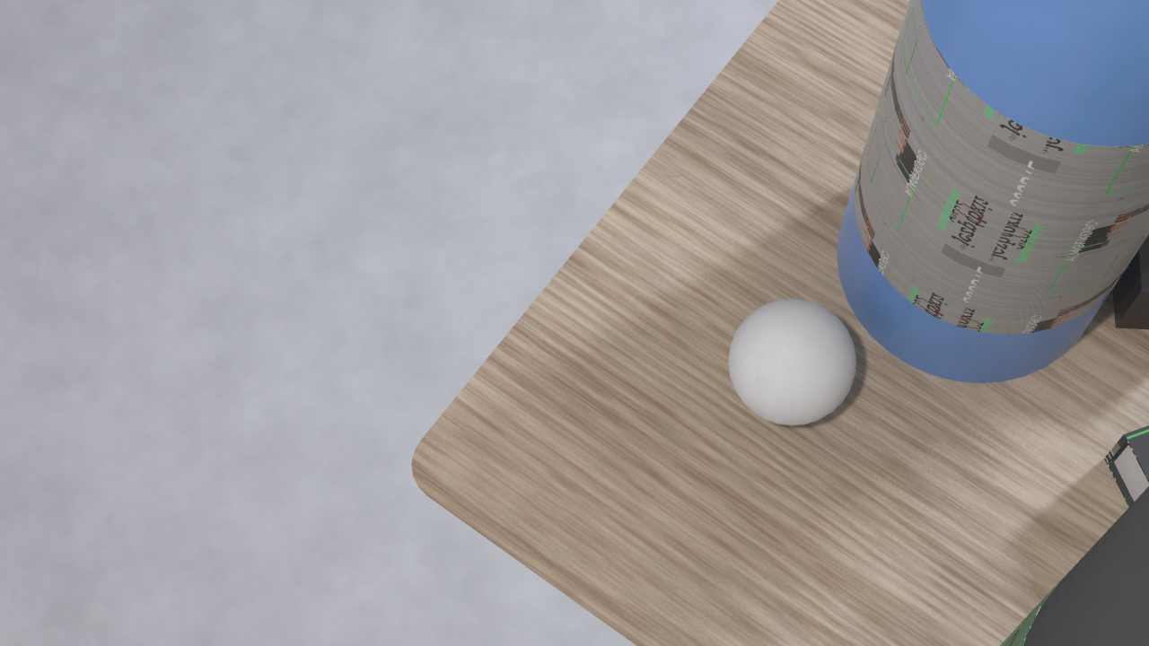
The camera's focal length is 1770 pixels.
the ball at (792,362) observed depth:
536 millimeters.
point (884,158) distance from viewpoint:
508 millimeters.
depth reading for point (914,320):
551 millimeters.
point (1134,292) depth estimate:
563 millimeters.
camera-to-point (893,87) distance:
488 millimeters.
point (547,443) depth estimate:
566 millimeters.
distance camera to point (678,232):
597 millimeters.
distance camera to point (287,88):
1638 millimeters.
